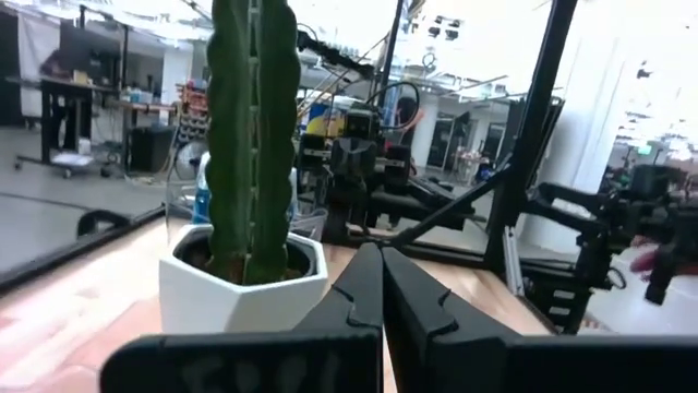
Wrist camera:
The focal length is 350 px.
Input: I want to know how far point (262, 224) is from the camera. A rough figure will do.
Output: about 0.3 m
Input: I want to know how far point (84, 31) is from the camera. A rough figure will do.
Output: about 3.2 m
Input: I want to know how far point (65, 155) is from the camera. A rough figure will do.
Output: about 2.9 m
Input: I want to know how far point (139, 251) is from the camera. A rough figure will do.
Output: about 0.4 m
Input: I want to know how far point (137, 174) is from the camera. A rough figure will do.
Output: about 2.9 m
Input: I want to know how far point (69, 67) is from the camera. A rough figure will do.
Output: about 3.2 m
